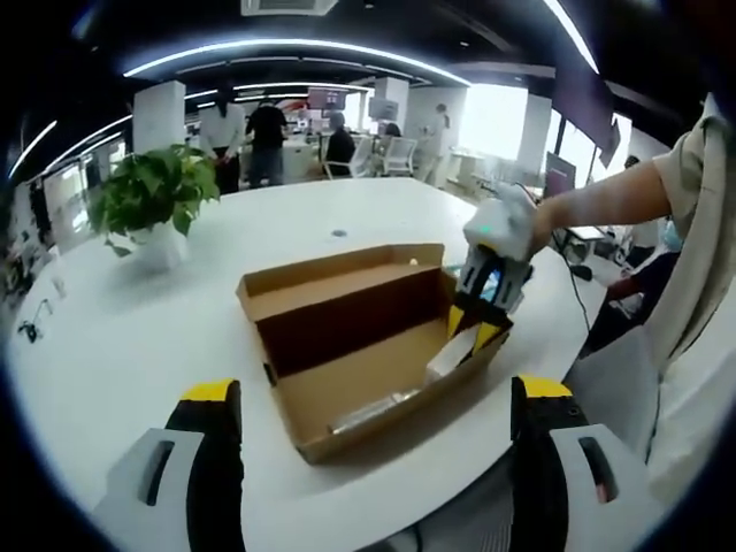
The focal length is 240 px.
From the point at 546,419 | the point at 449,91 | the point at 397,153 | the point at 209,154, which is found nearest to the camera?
the point at 546,419

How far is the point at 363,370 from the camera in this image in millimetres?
309

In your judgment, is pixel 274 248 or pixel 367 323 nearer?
pixel 367 323

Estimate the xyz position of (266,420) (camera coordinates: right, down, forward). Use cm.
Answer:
(-13.2, 17.6, 23.0)

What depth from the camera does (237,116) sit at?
168.3 cm

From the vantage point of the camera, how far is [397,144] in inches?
120.03

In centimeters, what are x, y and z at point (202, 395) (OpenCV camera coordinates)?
(-7.3, 5.1, 7.3)

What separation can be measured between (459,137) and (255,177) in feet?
15.120

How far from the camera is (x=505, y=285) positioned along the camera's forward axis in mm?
262

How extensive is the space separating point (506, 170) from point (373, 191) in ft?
14.268

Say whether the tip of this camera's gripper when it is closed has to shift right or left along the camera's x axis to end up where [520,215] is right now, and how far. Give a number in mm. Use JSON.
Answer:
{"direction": "right", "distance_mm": 144}

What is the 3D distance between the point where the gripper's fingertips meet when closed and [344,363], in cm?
20.8

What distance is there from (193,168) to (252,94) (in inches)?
255.27

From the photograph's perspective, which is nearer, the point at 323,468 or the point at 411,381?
the point at 323,468

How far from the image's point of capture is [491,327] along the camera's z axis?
10.39 inches

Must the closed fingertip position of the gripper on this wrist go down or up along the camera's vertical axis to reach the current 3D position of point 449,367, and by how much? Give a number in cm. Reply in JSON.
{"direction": "down", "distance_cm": 5.7}

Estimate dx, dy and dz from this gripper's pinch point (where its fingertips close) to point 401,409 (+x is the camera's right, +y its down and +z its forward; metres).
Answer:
(0.027, 0.085, 0.089)

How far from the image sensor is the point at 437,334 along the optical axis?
1.235 feet

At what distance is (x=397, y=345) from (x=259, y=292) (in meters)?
0.247

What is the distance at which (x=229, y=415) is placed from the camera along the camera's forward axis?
0.226 ft

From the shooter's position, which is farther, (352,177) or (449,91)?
(449,91)

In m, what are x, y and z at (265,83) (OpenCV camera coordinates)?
(-2.809, -4.779, 4.216)

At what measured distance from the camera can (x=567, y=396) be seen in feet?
0.236

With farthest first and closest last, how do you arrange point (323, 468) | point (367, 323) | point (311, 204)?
point (311, 204) > point (367, 323) > point (323, 468)

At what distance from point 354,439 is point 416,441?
80 millimetres

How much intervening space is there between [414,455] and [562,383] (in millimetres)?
296

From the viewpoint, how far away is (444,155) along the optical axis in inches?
144.57
